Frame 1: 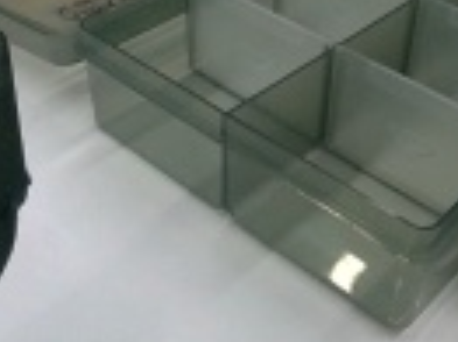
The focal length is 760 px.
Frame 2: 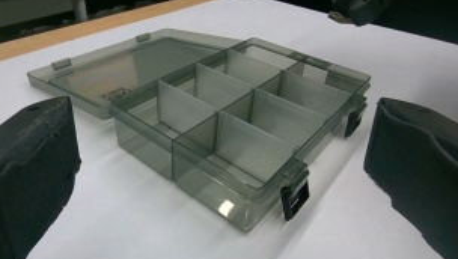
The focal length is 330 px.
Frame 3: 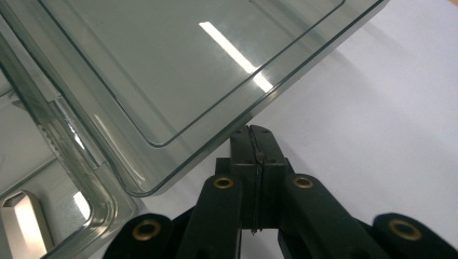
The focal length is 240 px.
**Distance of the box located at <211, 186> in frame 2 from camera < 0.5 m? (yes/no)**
Yes.

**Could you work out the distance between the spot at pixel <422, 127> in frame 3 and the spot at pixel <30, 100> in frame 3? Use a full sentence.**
A string stretched from the spot at pixel <422, 127> in frame 3 to the spot at pixel <30, 100> in frame 3 would measure 0.169 m.

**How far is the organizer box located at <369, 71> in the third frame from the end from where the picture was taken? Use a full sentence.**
In camera coordinates, the organizer box located at <369, 71> in the third frame from the end has a depth of 0.222 m.

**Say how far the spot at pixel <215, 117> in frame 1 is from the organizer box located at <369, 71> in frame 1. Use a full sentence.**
Measured point to point, the spot at pixel <215, 117> in frame 1 and the organizer box located at <369, 71> in frame 1 are 0.051 m apart.

